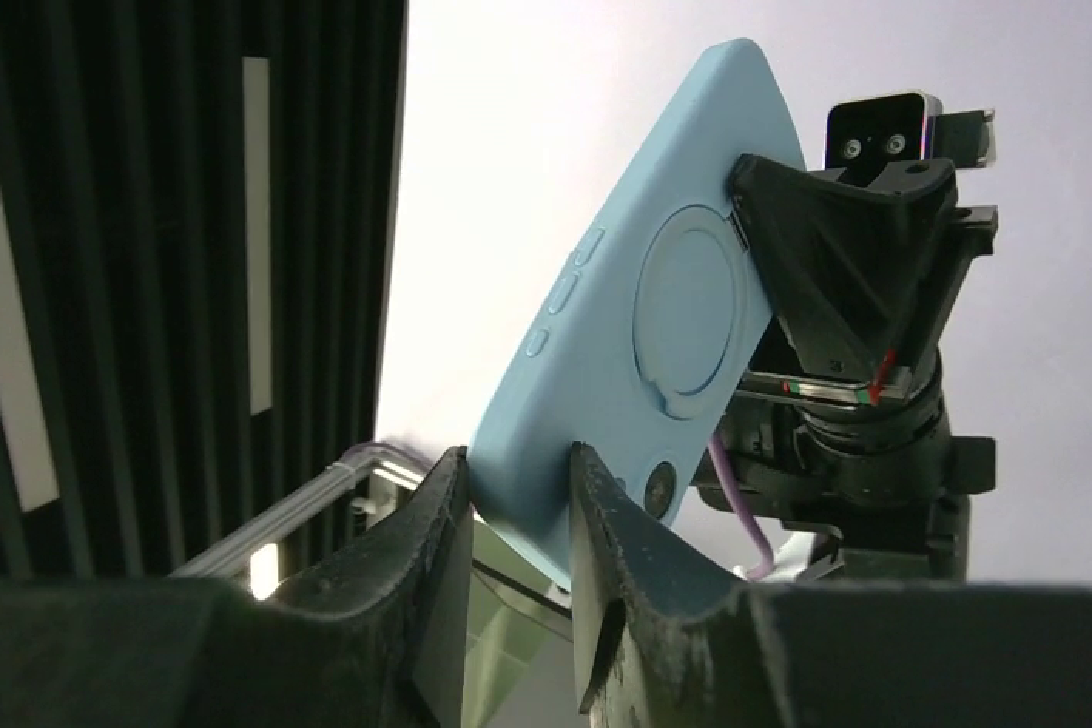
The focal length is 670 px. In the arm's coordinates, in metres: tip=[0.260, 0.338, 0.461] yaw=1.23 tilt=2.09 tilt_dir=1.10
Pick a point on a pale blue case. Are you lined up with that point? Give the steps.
Pale blue case: pixel (625, 370)
Going straight down, the gripper lands at: (541, 468)
Error right in the image ≈ 0.032 m
Error up in the image ≈ -0.006 m (as if seen from straight overhead; perspective puts the point's pixel above the landing spot)
Image right, in the arm's axes = (cos(yaw), sin(yaw)) = (cos(1.23), sin(1.23)) = (0.334, 0.942)
Image up, in the arm's axes = (-sin(yaw), cos(yaw)) = (-0.942, 0.334)
Move = error right × image right + error up × image up = 0.032 × (0.334, 0.942) + (-0.006) × (-0.942, 0.334) = (0.016, 0.028) m
Target = tip + move = (0.260, 0.338) + (0.016, 0.028) = (0.276, 0.366) m
Length of the move = √(0.016² + 0.028²) = 0.032 m
Lined up (within 0.02 m)? 0.032 ≥ 0.02, so no
